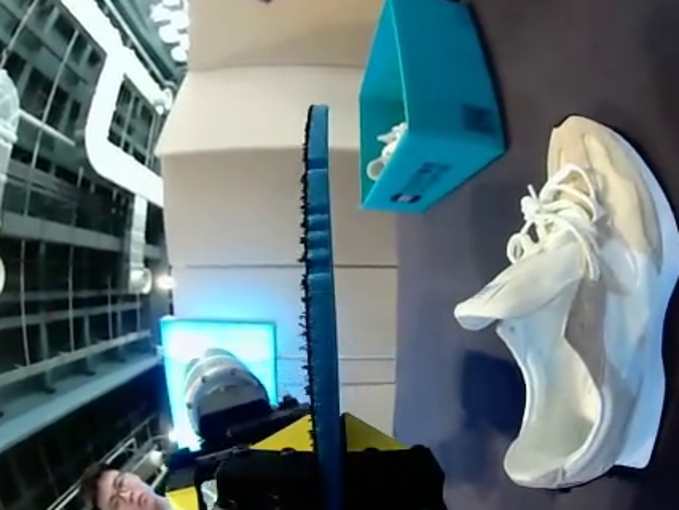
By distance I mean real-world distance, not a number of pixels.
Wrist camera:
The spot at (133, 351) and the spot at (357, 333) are 700.0 centimetres apart.
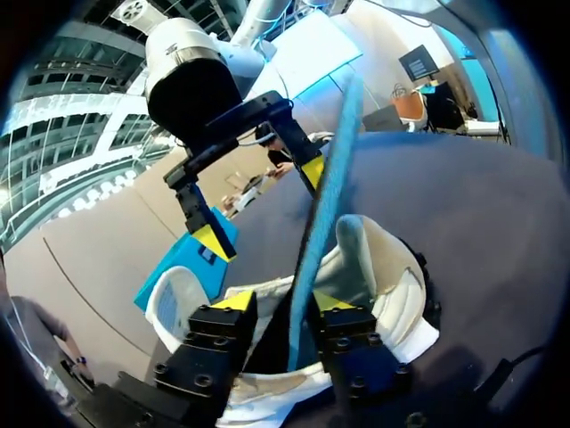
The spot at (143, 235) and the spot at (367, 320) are 242.2 centimetres apart.
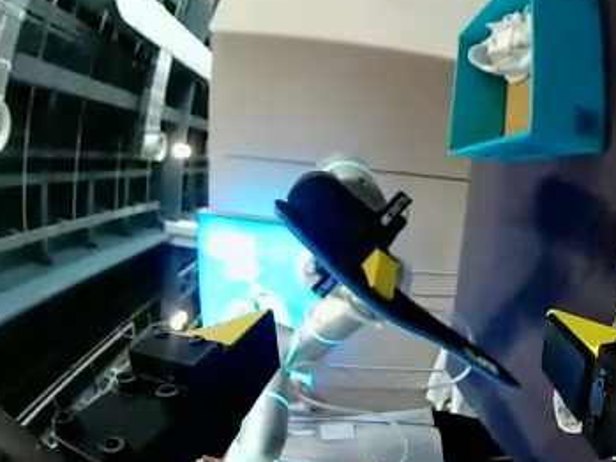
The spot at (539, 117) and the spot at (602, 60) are 17.1 centimetres apart.
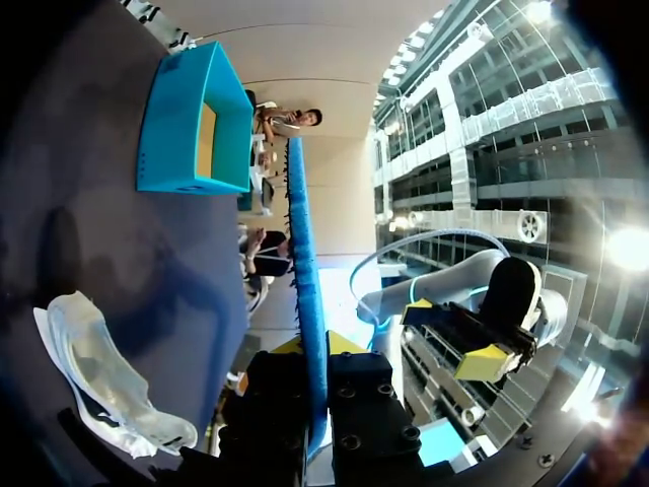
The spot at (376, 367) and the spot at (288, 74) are 240.1 centimetres apart.
